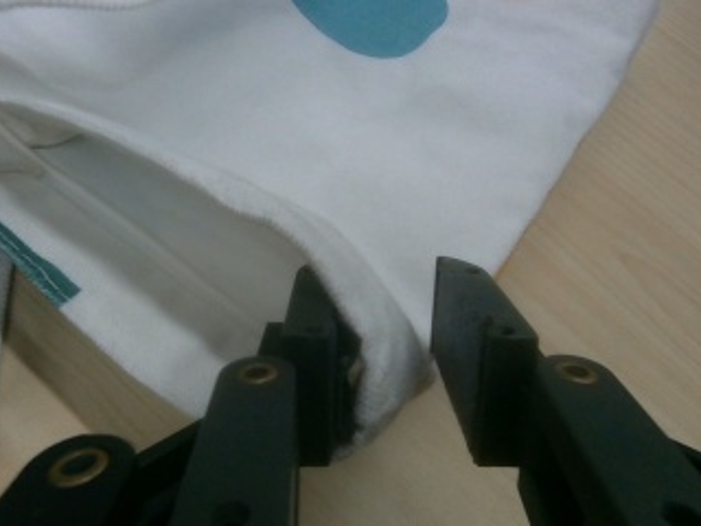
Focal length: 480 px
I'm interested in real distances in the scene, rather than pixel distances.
d(pixel (682, 378), pixel (141, 395)) = 19.6 cm
camera-to-pixel (682, 378) distance = 18.8 cm
pixel (141, 395) depth estimate = 10.5 cm
depth of pixel (150, 327) = 11.4 cm
pixel (112, 334) depth value = 10.9 cm
